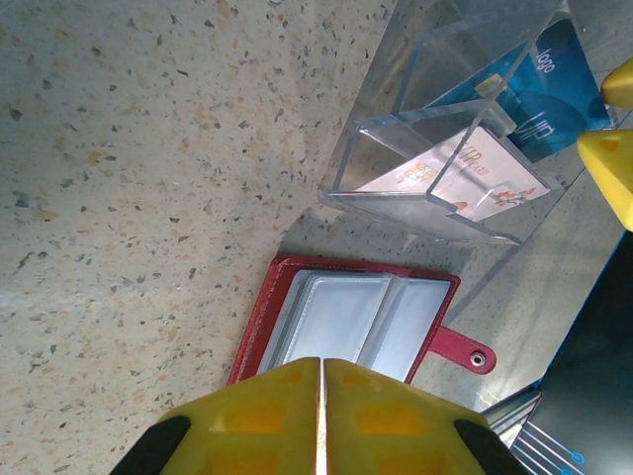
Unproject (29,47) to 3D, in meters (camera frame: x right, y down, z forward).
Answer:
(-0.064, -0.042, 0.085)

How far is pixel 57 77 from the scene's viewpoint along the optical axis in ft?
0.29

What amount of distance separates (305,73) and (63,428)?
0.475ft

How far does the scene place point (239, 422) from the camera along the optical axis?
0.07m

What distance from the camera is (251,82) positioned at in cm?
12.0

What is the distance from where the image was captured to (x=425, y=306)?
0.24 metres

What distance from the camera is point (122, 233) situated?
0.11m

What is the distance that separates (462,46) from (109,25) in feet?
0.45

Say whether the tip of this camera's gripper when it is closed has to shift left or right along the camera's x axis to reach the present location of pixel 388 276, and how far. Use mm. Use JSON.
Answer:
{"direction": "right", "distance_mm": 36}

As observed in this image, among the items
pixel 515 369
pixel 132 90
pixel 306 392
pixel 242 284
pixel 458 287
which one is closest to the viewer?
pixel 306 392

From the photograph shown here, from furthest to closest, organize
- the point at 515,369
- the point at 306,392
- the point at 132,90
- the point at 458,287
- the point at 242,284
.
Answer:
the point at 515,369
the point at 458,287
the point at 242,284
the point at 132,90
the point at 306,392

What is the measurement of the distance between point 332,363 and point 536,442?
794mm

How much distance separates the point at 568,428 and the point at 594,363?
125 mm

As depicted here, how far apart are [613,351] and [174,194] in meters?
0.75

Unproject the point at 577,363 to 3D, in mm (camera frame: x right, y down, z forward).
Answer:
(442, 215, 646)

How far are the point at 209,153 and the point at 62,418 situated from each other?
3.94 inches

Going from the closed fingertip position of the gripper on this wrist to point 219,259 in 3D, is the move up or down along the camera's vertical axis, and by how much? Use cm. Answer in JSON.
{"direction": "up", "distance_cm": 2.6}

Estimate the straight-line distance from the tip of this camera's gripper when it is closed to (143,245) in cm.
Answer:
6.9

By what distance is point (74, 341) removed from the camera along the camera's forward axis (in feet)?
0.39

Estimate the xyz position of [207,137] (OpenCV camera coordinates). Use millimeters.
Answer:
(-34, -31, 118)

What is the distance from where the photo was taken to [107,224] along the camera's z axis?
11.0 cm

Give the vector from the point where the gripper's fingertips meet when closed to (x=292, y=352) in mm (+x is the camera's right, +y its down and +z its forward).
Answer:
(-12, 16, 76)

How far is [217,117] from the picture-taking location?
0.385 feet

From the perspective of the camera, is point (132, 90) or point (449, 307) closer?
point (132, 90)

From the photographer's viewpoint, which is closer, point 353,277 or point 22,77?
point 22,77

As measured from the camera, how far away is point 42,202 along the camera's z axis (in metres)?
0.10

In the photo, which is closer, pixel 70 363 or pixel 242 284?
pixel 70 363
